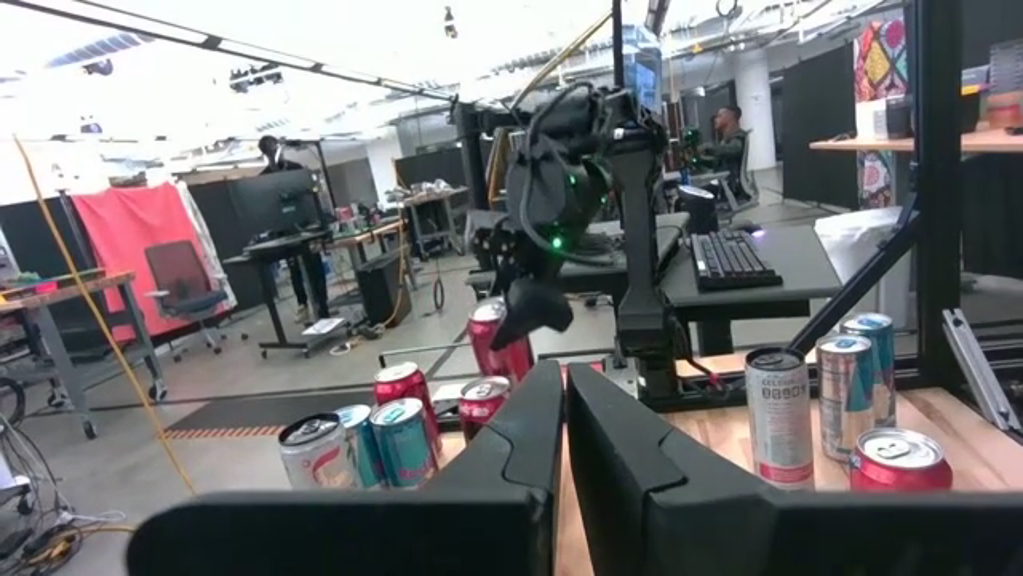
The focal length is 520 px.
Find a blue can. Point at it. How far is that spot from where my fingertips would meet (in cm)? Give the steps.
Where the fingertips would meet: at (564, 383), depth ≈ 11.0 cm
Blue can: at (400, 423), depth ≈ 48.8 cm
Ahead = object depth − fingertip depth = 48.8 − 11.0 = 37.8 cm
Right of the fingertips ≈ -11.9 cm
Down from the fingertips ≈ 10.4 cm
Straight-line distance = √(ahead² + right² + down²) = √(37.8² + (-11.9)² + 10.4²) = 41.0 cm
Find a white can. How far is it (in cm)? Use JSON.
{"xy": [776, 365], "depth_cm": 50.5}
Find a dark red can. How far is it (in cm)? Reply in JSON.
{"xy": [400, 383], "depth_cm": 62.7}
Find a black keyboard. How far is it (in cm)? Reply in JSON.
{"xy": [729, 264], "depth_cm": 109.9}
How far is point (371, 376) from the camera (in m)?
3.477
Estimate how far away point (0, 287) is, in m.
3.443
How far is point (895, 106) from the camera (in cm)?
240.4
